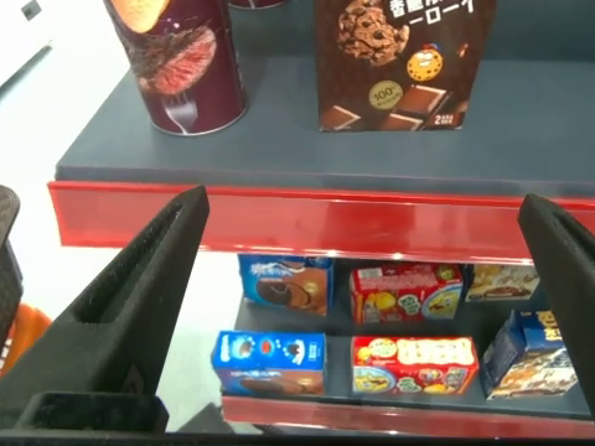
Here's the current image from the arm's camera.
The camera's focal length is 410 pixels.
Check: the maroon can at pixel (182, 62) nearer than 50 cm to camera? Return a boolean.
True
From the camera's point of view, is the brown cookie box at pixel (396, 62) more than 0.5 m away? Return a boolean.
False
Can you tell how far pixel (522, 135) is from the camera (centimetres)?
Approximately 22.5 cm.
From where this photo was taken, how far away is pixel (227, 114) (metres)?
Approximately 0.252 m.
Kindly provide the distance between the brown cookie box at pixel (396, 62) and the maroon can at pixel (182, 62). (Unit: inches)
Approximately 4.4 in.
